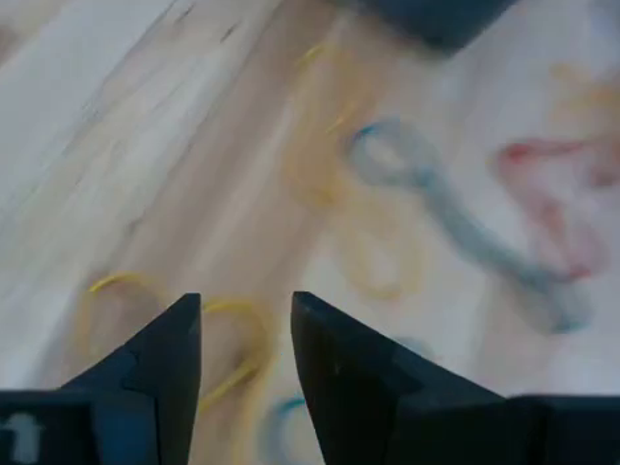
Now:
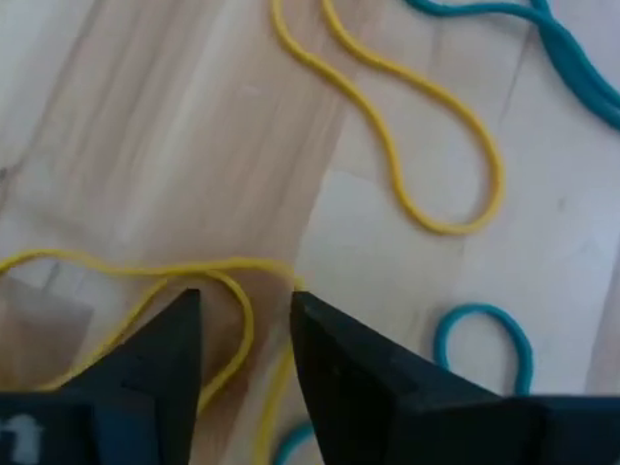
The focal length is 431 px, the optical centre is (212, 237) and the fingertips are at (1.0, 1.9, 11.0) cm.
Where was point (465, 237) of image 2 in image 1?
[391, 299]
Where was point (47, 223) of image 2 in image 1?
[148, 260]
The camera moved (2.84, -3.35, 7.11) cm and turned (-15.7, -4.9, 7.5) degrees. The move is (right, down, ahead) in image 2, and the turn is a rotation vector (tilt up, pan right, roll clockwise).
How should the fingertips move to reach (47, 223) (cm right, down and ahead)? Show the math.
In image 1: (148, 260)
Lens distortion: small
Without the rotation = (148, 260) rotated by (15.7, 4.9, -7.5) degrees = (180, 147)
Disparity in x = 180 - 47 = 133 px
Pixels from centre = 180 - 212 = -32 px
Depth = (focal length * move right - pixels from centre * move ahead) / disparity = (431 * 2.84 - (-32) * 7.11) / 133 = (1224.04 - (-227.52)) / 133 = 1451.56 / 133 = 10.9 cm
Right of the camera = (x - centre x) * depth / focal length = (47 - 212) * 10.9 / 431 = -4.2 cm
Down from the camera = (y - centre y) * depth / focal length = (223 - 237) * 10.9 / 431 = -0.4 cm
From the fingertips = (right, down, depth) - fingertips = (-4.2, -0.4, 10.9) - (1.0, 1.9, 11.0) = (-5.2, -2.3, -0.1) cm
Would closing now pinch that exact spot? no
